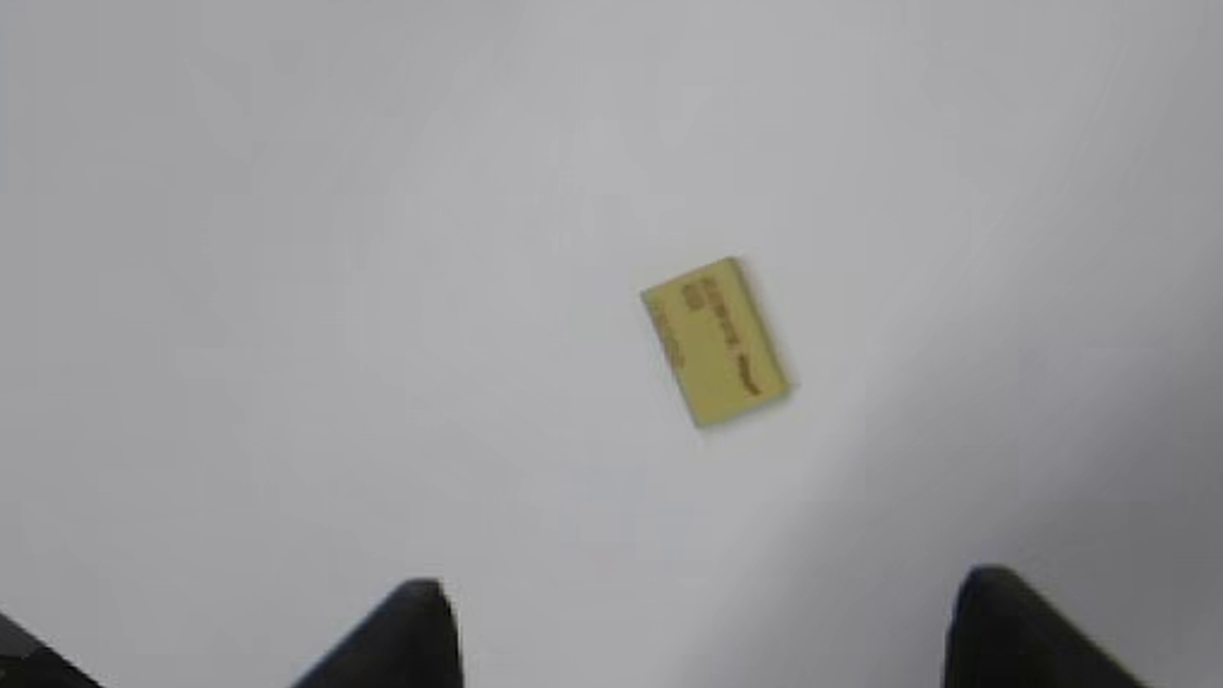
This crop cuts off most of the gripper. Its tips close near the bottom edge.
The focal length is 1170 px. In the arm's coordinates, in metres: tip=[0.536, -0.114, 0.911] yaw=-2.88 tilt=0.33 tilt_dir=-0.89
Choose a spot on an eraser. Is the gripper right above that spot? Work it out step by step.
Eraser: at (713, 341)
Going straight down, the gripper lands at: (778, 457)
Error right in the image ≈ -0.013 m
Error up in the image ≈ 0.025 m
Image right, in the arm's axes = (cos(yaw), sin(yaw)) = (cos(-2.88), sin(-2.88)) = (-0.966, -0.259)
Image up, in the arm's axes = (-sin(yaw), cos(yaw)) = (0.259, -0.966)
Move = error right × image right + error up × image up = -0.013 × (-0.966, -0.259) + 0.025 × (0.259, -0.966) = (0.019, -0.021) m
Goal = tip + move = (0.536, -0.114) + (0.019, -0.021) = (0.555, -0.135) m
Length of the move = √(0.019² + (-0.021)²) = 0.028 m
Lined up (within 0.02 m)? 0.028 ≥ 0.02, so no
